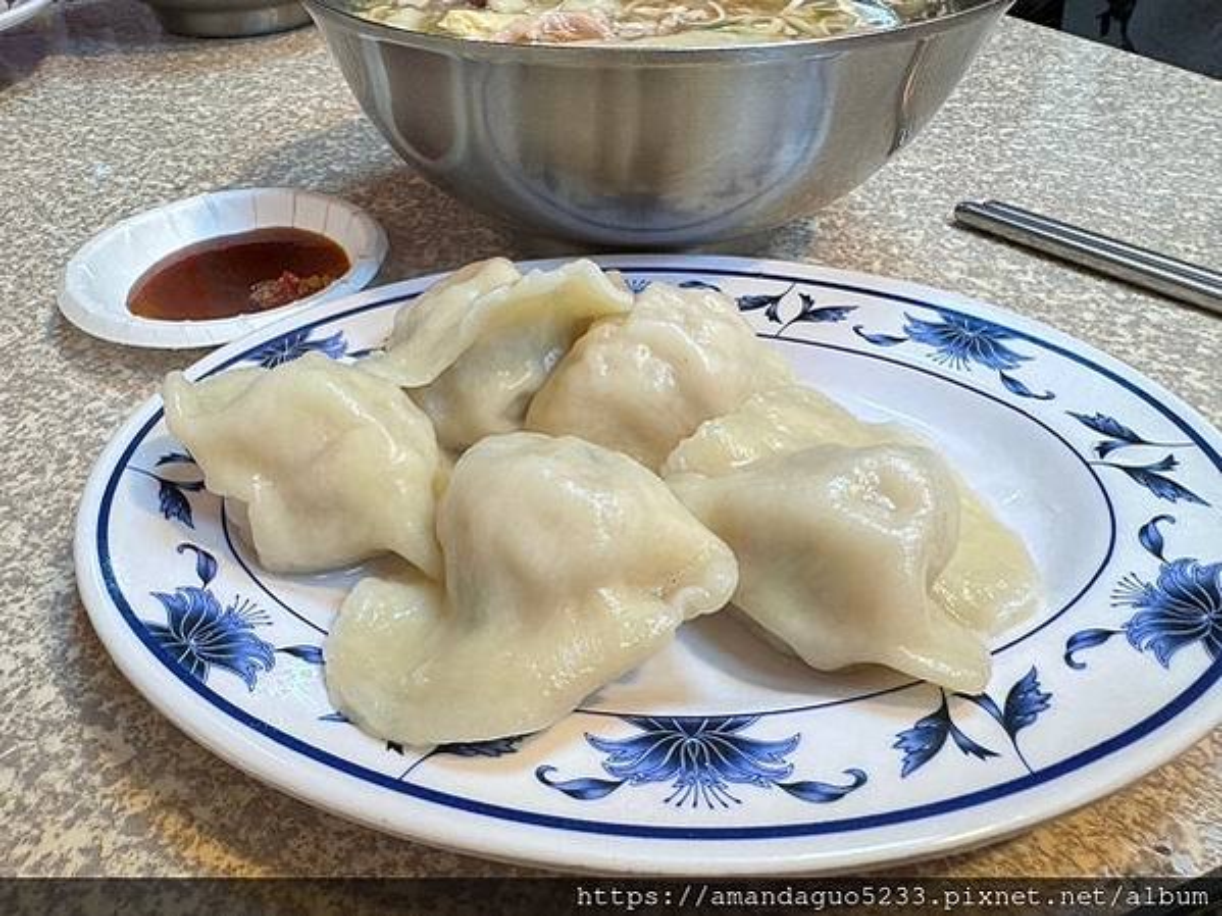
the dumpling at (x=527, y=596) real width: 4.7 cm
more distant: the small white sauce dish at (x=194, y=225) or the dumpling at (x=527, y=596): the small white sauce dish
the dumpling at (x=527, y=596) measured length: 7.2 cm
